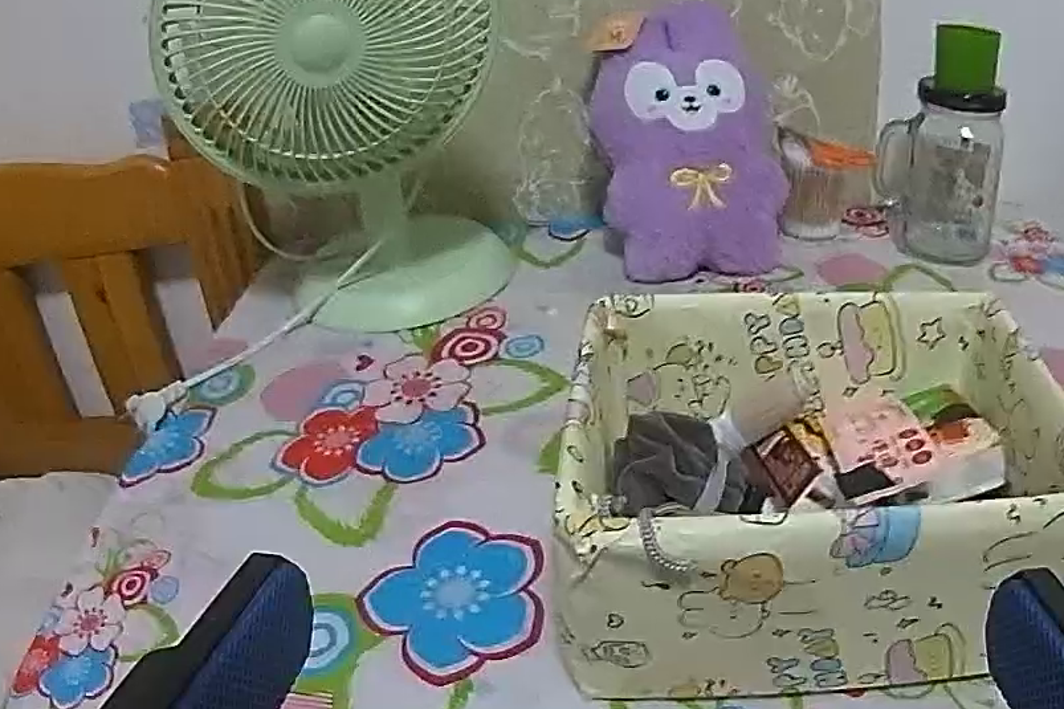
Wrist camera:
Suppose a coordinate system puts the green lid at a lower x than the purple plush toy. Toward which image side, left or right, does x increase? left
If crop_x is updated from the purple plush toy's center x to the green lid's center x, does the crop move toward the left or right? right
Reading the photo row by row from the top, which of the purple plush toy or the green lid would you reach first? the green lid
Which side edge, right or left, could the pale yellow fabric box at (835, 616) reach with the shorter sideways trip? right
